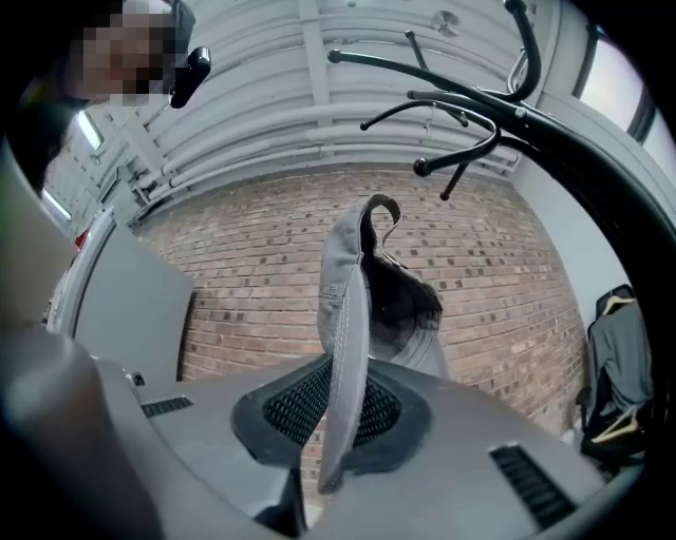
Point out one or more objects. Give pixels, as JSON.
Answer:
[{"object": "grey shirt", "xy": [619, 368]}]

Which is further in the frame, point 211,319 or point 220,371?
point 211,319

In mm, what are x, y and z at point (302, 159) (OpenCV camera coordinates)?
(-302, -942, 1171)

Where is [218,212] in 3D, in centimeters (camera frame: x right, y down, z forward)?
(-92.9, -45.4, 102.1)

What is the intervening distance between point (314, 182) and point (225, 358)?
1180 millimetres

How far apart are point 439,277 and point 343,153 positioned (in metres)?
1.191

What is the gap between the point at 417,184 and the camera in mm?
1001

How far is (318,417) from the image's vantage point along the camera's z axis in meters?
0.082

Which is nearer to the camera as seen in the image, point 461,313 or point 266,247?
point 461,313

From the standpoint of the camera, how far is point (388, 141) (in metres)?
1.014

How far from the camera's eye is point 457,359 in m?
0.501

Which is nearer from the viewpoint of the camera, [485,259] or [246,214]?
[485,259]

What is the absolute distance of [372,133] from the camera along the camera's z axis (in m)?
0.919

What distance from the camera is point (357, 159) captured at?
46.33 inches

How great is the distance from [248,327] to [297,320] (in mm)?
227

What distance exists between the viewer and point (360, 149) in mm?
1048

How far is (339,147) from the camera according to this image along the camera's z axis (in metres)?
1.028

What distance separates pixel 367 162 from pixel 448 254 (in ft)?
3.230
